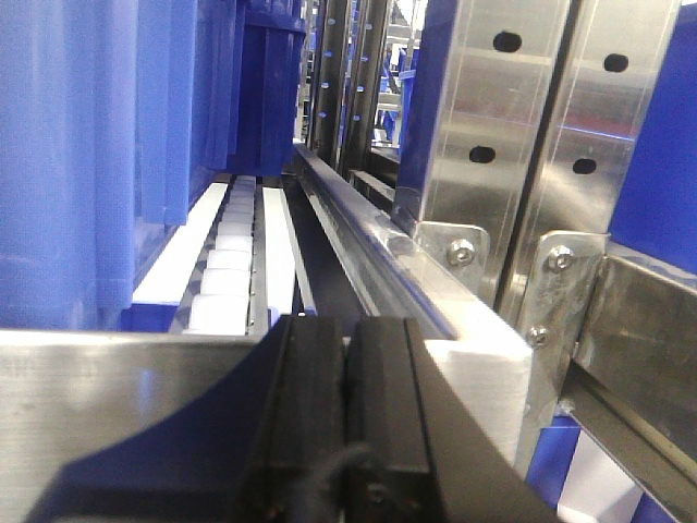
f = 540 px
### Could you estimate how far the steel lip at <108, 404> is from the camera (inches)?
I'd estimate 5.1 inches.

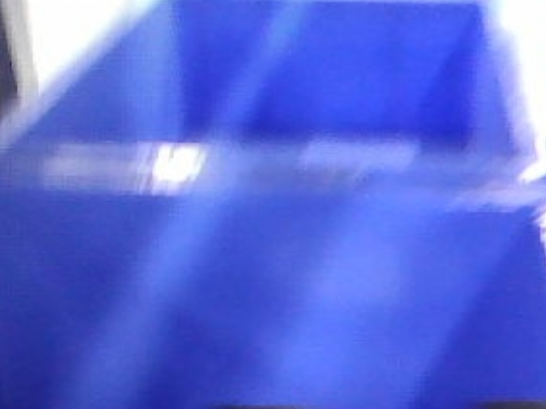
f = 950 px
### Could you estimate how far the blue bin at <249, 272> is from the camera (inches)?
I'd estimate 22.0 inches.

